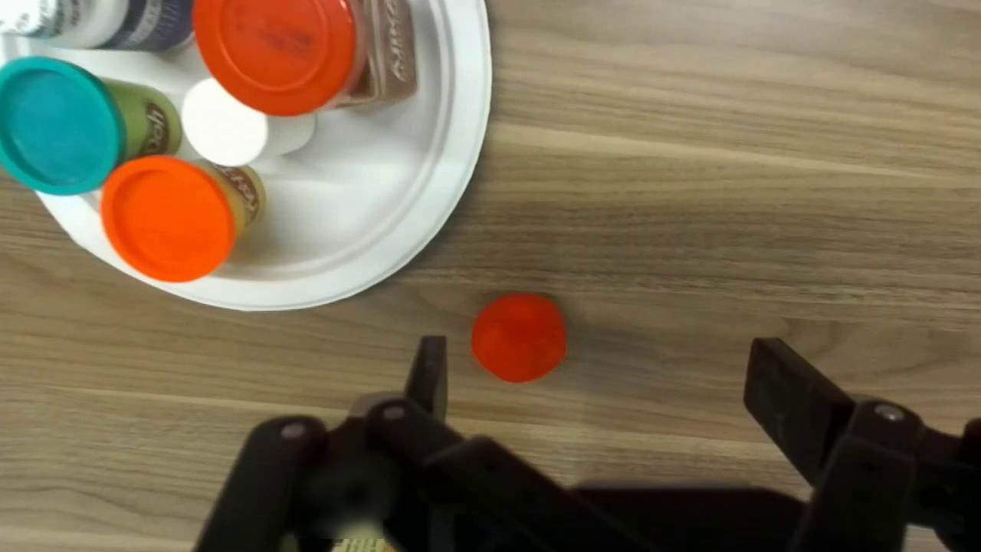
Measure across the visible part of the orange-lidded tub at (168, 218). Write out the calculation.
True span ≈ 5.0 cm
Edge pixels: (172, 281), (189, 162)
Apparent span = √((189 − 172)² + (281 − 162)²) = 120 px
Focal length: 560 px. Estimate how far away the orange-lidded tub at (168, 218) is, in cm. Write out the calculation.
Depth = focal length × true span ÷ apparent span = 560 × 5.0 ÷ 120 = 23.3 cm
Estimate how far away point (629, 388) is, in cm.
30.6
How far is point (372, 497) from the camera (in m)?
0.11
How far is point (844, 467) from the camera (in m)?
0.09
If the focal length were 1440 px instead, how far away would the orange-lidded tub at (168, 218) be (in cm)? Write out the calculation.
Depth = focal length × true span ÷ apparent span = 1440 × 5.0 ÷ 120 = 60.0 cm
